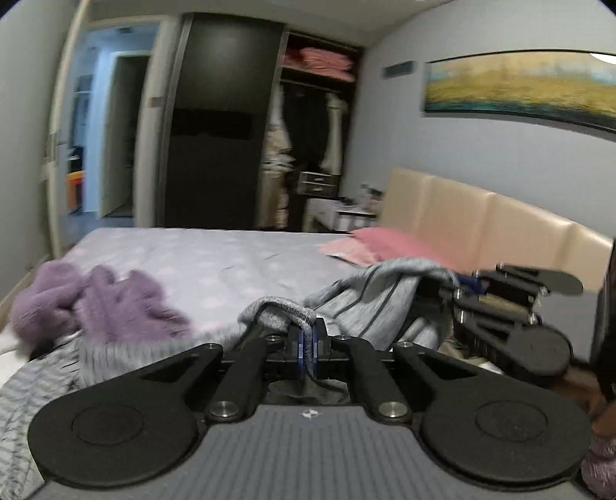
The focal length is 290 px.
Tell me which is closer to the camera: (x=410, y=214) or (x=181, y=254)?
(x=181, y=254)

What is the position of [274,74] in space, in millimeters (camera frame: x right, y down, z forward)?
(-318, -1626, 2152)

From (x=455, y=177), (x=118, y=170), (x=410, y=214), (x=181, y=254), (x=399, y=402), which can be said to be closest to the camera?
(x=399, y=402)

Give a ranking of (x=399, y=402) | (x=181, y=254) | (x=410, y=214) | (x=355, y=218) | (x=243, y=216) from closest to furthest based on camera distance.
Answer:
(x=399, y=402) → (x=181, y=254) → (x=410, y=214) → (x=355, y=218) → (x=243, y=216)

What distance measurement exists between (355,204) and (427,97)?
1.076m

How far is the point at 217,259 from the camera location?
1.241 m

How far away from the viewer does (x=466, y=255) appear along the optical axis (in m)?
1.331

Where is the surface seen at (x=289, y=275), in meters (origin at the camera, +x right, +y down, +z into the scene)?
(-0.091, 0.069, 1.221)

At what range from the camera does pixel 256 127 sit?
2.296 metres

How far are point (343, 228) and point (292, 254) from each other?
71.9cm

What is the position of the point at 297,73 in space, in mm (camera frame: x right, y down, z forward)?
(-129, -1746, 2305)

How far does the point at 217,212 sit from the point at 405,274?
245.8 centimetres

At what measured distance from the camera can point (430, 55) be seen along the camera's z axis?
154.2 centimetres

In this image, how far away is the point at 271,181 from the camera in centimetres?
261.4

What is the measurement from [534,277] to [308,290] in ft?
3.203

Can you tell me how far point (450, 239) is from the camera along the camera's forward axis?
1.442 m

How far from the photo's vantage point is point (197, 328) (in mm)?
764

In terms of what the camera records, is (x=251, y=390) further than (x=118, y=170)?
No

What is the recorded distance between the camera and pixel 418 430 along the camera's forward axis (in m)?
0.053

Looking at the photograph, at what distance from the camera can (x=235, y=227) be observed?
2550 millimetres

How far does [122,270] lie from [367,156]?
2.114m

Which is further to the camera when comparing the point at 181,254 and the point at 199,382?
the point at 181,254

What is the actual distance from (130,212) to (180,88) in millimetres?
1911
